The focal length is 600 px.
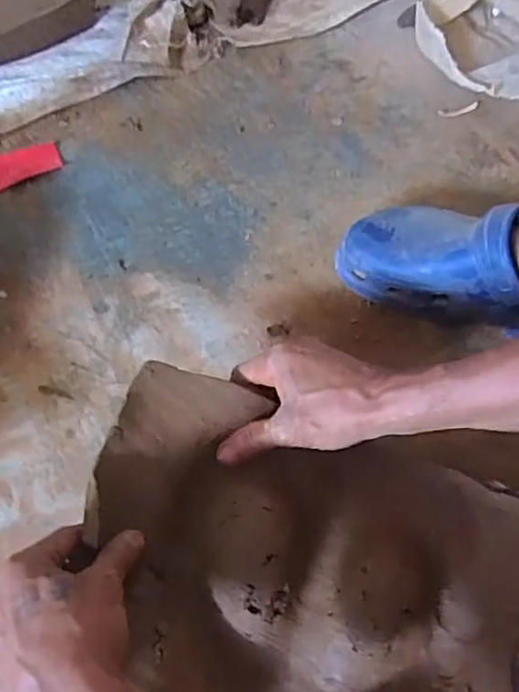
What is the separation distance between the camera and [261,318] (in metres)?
0.58

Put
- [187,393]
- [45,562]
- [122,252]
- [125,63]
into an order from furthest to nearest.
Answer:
[125,63] → [122,252] → [187,393] → [45,562]

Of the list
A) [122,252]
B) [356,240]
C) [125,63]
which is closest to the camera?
[356,240]

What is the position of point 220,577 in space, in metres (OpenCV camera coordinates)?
(-0.027, 0.160, 0.396)

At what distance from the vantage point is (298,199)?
67.0 centimetres

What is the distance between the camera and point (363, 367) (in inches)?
16.85

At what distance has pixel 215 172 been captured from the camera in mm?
689

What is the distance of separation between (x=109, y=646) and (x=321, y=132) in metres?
0.61

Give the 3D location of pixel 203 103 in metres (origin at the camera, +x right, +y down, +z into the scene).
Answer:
(-0.069, -0.283, 0.750)

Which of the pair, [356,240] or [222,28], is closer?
[356,240]

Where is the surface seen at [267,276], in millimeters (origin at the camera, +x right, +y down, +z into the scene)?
(6, -66, 613)

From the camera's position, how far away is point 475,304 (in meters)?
0.55

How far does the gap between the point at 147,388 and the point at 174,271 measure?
200 millimetres

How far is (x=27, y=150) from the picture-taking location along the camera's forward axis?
69.3 cm

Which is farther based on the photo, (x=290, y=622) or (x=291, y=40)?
(x=291, y=40)

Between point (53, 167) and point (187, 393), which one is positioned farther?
point (53, 167)

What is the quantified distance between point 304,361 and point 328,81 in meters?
0.47

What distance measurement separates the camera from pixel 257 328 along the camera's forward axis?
1.899 feet

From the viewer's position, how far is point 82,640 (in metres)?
0.28

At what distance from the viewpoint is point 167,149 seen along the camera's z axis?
2.327 feet

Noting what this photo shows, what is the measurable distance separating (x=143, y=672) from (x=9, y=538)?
182 millimetres

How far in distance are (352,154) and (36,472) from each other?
19.00 inches

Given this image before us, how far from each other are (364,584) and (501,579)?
0.299 ft
